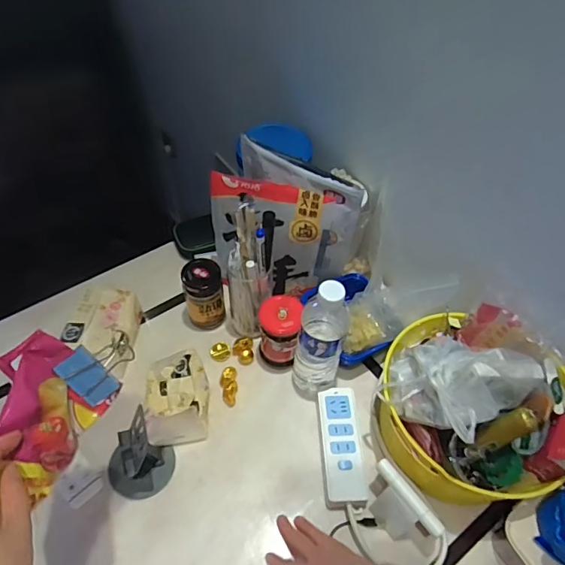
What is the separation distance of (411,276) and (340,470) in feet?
1.122

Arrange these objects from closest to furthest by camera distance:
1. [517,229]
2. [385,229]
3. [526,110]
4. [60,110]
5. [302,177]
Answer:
[526,110]
[517,229]
[302,177]
[385,229]
[60,110]

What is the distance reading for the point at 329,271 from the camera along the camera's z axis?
0.799 metres

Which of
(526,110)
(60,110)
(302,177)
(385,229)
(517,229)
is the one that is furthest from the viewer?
(60,110)

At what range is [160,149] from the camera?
1.589 metres

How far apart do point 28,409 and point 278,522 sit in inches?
14.49

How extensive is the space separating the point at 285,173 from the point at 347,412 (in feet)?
1.192

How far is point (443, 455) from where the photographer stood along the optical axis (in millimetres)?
582

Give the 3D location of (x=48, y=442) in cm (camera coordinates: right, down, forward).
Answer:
(-20.1, 13.7, 40.0)

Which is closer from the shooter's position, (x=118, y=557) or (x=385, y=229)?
(x=118, y=557)

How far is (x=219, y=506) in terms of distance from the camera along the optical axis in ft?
2.073

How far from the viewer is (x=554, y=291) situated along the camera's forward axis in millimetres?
565

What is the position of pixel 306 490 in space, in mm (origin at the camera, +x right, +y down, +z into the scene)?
(33, 293, 653)

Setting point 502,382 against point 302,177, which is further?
point 302,177

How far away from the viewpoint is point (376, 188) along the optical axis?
76.2 cm

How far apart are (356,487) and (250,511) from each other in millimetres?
147

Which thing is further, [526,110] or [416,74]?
[416,74]

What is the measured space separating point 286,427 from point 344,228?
31.6 centimetres

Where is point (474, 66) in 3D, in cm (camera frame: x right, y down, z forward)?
(23.9, -26.9, 58.0)

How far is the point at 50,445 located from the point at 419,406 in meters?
0.406

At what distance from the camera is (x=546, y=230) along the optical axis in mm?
529

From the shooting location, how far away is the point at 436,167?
68.6 cm

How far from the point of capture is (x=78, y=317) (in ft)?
2.340
